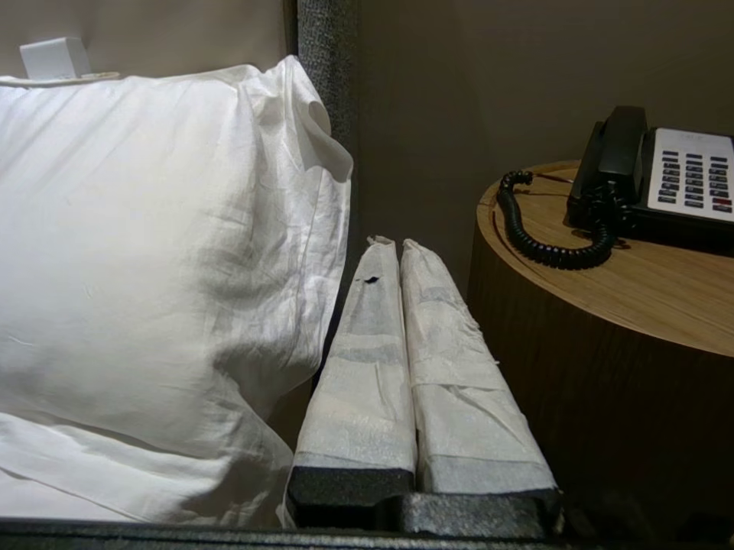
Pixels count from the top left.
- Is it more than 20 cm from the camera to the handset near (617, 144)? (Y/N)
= Y
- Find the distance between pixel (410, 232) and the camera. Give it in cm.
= 85.6
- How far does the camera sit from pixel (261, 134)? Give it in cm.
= 46.6
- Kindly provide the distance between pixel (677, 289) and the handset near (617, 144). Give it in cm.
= 17.2
